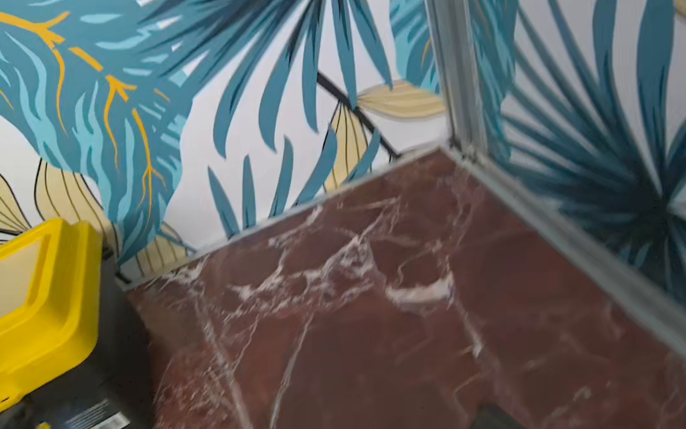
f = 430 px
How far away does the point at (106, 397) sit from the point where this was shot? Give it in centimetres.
Around 36.1 centimetres

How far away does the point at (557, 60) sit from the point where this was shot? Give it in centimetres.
Around 44.4 centimetres

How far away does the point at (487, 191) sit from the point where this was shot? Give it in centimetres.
Around 54.1 centimetres

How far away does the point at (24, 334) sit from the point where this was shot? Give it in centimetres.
Around 29.7 centimetres

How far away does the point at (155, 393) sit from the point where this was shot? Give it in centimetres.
Around 44.6 centimetres

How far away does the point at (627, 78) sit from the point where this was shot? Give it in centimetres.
Around 38.0 centimetres

